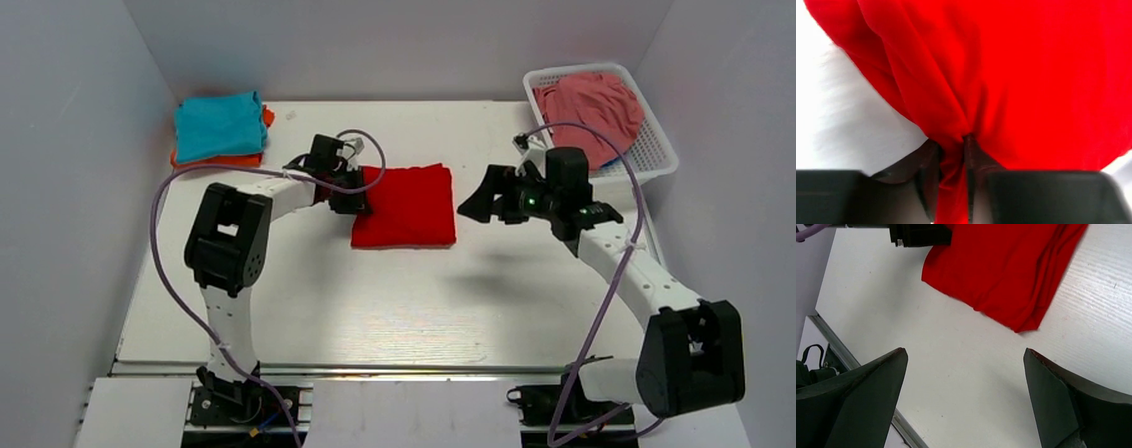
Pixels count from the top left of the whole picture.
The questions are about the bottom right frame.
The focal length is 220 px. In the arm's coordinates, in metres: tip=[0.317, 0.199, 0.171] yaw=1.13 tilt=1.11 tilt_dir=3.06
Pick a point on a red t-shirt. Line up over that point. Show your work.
Red t-shirt: at (1007, 259)
Spot straight below the gripper: (1040, 353)
Gap right in the picture ≈ -0.030 m
Gap up in the picture ≈ 0.121 m
Picture right, in the arm's axes = (cos(yaw), sin(yaw)) = (cos(1.13), sin(1.13)) = (0.427, 0.904)
Picture up, in the arm's axes = (-sin(yaw), cos(yaw)) = (-0.904, 0.427)
Move = gap right × picture right + gap up × picture up = -0.030 × (0.427, 0.904) + 0.121 × (-0.904, 0.427) = (-0.122, 0.025) m
Goal = tip + move = (0.317, 0.199) + (-0.122, 0.025) = (0.195, 0.224) m
Distance to move = √((-0.122)² + 0.025²) = 0.125 m
Lined up before moving (within 0.02 m)? 0.125 ≥ 0.02, so no
